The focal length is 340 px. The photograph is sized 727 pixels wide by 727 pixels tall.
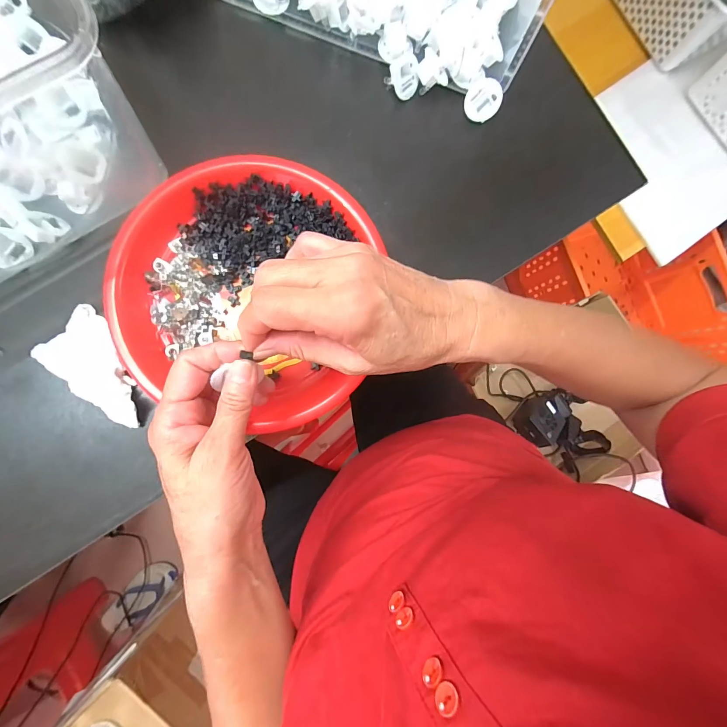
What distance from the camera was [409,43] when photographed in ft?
1.031

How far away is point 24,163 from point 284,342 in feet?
0.980

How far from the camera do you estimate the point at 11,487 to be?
28.4 centimetres

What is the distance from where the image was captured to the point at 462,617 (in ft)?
0.635

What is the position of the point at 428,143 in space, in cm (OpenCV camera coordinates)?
(6.5, -22.1, 33.8)

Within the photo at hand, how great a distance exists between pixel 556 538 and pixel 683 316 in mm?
1220

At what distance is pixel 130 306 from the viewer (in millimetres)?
285

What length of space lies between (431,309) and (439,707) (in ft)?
0.653

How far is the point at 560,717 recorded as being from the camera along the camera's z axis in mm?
144

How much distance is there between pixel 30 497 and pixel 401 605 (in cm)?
31.8

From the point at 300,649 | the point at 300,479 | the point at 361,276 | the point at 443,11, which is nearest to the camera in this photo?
the point at 361,276

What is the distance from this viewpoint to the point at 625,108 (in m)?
0.616

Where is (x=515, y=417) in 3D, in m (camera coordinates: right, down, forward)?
(0.315, 0.111, 0.699)

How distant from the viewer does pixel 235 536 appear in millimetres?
193

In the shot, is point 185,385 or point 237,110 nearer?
point 185,385

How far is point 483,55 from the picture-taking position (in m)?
0.312

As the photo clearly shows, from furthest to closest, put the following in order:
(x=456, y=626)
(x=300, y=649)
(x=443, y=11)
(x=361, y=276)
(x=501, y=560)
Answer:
(x=443, y=11), (x=300, y=649), (x=501, y=560), (x=456, y=626), (x=361, y=276)

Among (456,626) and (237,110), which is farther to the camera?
(237,110)

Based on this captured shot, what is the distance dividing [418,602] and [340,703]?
0.226ft

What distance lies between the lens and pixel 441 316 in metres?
0.188

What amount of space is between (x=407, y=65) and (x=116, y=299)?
1.104 ft

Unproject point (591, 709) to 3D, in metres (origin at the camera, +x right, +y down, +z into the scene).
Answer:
(0.096, 0.145, 0.141)

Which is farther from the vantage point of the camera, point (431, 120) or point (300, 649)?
point (431, 120)
